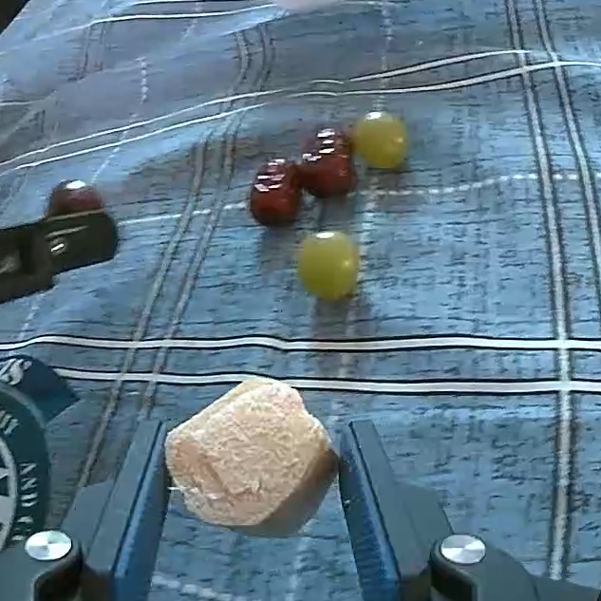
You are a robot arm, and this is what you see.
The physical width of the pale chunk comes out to 0.031 m.
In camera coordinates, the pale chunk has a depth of 0.105 m.
